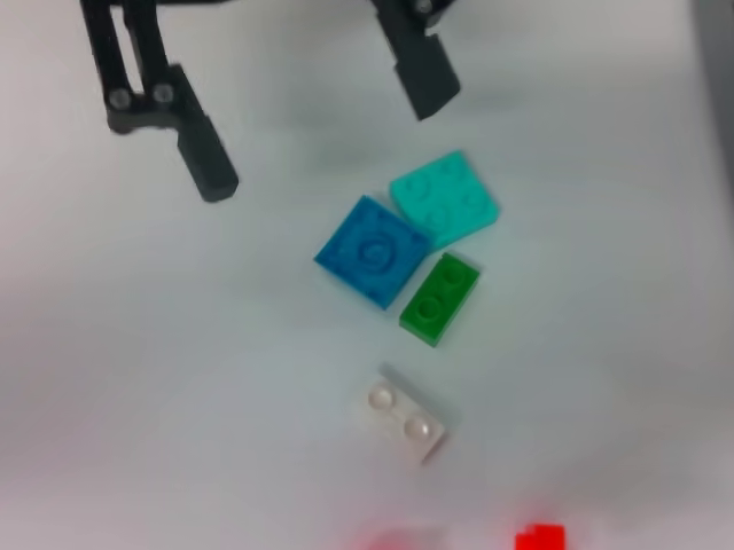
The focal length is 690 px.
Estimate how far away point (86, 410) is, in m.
0.247
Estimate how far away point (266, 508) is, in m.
0.234
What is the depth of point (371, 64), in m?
0.295
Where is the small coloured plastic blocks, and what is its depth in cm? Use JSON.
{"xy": [400, 264], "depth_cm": 25.1}
